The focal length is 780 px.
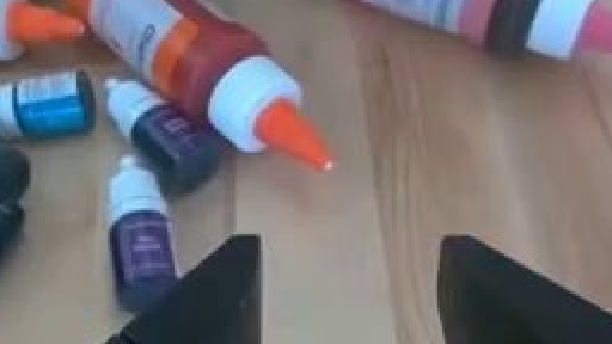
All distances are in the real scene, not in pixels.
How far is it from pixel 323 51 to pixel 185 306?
0.205 metres

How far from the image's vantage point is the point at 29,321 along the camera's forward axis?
0.715ft

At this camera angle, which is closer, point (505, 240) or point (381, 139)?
point (505, 240)

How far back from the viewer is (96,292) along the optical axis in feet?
0.733

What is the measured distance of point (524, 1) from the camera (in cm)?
24.8

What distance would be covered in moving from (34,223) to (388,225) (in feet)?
0.354

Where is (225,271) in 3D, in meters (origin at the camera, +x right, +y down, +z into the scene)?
(-0.010, 0.012, 0.093)

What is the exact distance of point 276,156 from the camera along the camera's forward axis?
0.825ft

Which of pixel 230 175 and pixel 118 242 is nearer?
pixel 118 242

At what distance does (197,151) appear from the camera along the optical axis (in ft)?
0.773

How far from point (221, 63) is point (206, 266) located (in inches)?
5.77

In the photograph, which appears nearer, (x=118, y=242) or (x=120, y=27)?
(x=118, y=242)

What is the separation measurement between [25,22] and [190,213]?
8.9 centimetres

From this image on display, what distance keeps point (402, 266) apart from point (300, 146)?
1.79 inches

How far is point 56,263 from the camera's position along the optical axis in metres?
0.229

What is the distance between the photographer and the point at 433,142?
254mm

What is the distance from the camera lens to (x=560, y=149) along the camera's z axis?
251mm

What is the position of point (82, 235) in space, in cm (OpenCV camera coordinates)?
(-6.8, 1.9, 23.5)

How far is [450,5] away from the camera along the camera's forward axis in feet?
0.846

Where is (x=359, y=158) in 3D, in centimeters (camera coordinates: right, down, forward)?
(1.7, -0.4, 25.0)

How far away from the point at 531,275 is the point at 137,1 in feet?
0.618
